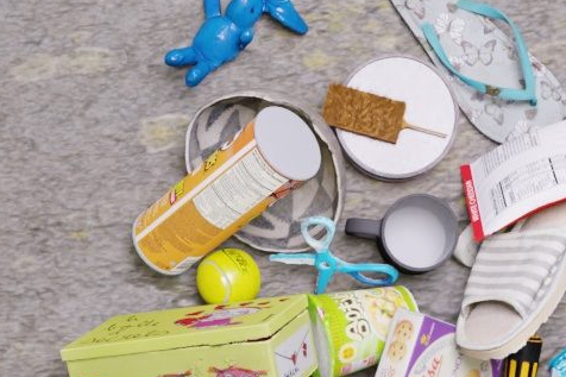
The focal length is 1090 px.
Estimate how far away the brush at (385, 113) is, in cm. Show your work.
Edges: (324, 102), (447, 136)
True span across the view ~ 13.1 cm
Apparent span = sqrt((447 - 324)**2 + (136 - 102)**2) = 128 px
Distance = focal length * true span / apparent span = 1090 * 13.1 / 128 = 111.6 cm
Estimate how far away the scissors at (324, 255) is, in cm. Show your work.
Edges: (306, 218), (392, 285)
True span across the view ~ 11.1 cm
Apparent span = sqrt((392 - 306)**2 + (285 - 218)**2) = 109 px
Distance = focal length * true span / apparent span = 1090 * 11.1 / 109 = 111.0 cm
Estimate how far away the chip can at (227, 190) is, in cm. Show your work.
Edges: (146, 263), (307, 124)
True span across the view ~ 20.9 cm
Apparent span = sqrt((307 - 146)**2 + (263 - 124)**2) = 213 px
Distance = focal length * true span / apparent span = 1090 * 20.9 / 213 = 107.0 cm
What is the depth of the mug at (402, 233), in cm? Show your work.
Edges: (344, 231), (458, 231)
True span across the view ~ 11.8 cm
Apparent span = 458 - 344 = 114 px
Distance = focal length * true span / apparent span = 1090 * 11.8 / 114 = 112.8 cm
